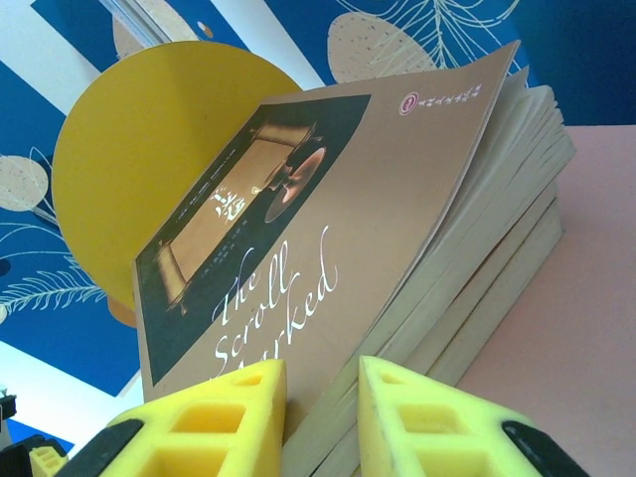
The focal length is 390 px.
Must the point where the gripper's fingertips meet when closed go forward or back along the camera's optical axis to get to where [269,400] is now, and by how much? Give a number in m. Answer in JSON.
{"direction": "back", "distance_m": 0.023}

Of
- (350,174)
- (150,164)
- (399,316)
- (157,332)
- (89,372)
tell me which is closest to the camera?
(399,316)

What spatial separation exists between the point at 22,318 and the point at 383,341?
914 mm

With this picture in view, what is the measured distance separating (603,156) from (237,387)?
5.42 inches

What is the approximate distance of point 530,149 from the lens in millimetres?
99

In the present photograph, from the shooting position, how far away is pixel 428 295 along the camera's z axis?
0.09 m

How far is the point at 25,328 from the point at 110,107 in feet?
2.47

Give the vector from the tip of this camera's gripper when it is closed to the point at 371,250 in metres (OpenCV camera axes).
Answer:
(0.013, -0.030, 0.007)

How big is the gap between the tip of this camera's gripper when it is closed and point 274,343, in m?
0.02

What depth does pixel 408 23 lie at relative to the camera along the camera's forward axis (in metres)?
0.38

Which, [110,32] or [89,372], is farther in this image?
[89,372]

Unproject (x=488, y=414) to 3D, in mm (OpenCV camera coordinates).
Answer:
(29, 30, 65)

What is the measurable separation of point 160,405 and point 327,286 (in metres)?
0.05

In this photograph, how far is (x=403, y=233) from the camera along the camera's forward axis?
0.10 metres

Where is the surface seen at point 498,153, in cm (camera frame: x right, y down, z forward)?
(4.5, -2.1, 9.6)

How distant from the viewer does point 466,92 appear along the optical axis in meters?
0.11

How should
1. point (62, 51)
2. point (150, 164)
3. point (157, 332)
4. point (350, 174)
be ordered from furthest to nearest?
point (62, 51)
point (150, 164)
point (157, 332)
point (350, 174)

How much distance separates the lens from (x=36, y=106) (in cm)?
72.2

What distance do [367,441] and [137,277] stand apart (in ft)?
0.62

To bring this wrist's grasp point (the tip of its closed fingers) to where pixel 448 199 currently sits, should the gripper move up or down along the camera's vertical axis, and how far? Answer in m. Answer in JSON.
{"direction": "up", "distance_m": 0.043}

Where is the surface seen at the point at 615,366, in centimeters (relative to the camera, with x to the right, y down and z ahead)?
(7.0, 3.0, 9.0)

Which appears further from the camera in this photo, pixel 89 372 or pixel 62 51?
pixel 89 372

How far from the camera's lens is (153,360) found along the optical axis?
5.91 inches

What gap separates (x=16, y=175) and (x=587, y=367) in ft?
2.96

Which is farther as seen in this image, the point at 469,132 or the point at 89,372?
the point at 89,372

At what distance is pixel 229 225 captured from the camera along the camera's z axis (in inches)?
7.02

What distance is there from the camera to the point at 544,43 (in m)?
0.31
